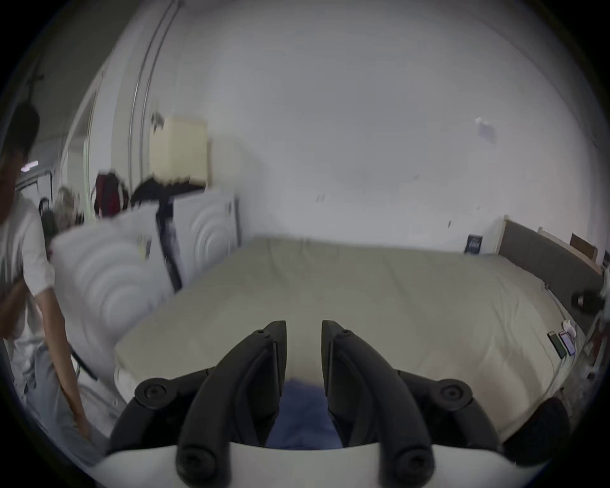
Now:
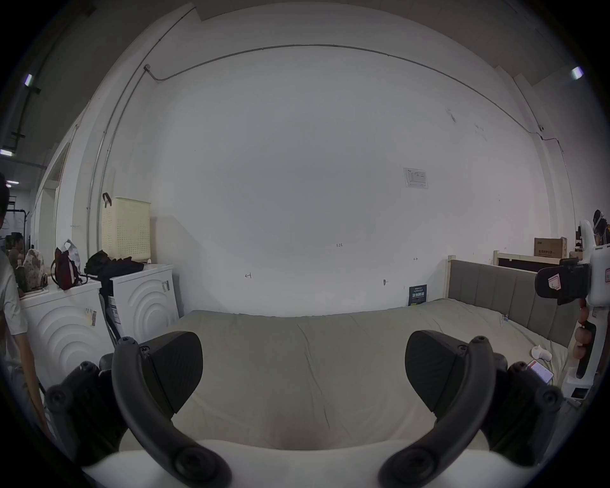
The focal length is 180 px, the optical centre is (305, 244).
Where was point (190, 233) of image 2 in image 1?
[254, 157]
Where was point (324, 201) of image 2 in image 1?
[401, 133]
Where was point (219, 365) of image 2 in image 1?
[303, 287]
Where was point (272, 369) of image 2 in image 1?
[360, 291]
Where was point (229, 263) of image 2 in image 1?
[298, 187]
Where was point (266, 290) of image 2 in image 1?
[336, 216]
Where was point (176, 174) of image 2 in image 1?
[234, 99]
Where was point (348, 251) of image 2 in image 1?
[420, 186]
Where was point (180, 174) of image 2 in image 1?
[239, 99]
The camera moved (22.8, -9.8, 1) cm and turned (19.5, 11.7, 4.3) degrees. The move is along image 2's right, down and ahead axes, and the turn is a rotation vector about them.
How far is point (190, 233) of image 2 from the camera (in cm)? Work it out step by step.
Same point in image 1: (254, 157)
Lens distortion: too large to triangulate
Depth by eye ≈ 121.5 cm
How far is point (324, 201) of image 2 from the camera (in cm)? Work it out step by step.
Same point in image 1: (401, 133)
Lens distortion: too large to triangulate
Depth by eye ≈ 120.7 cm
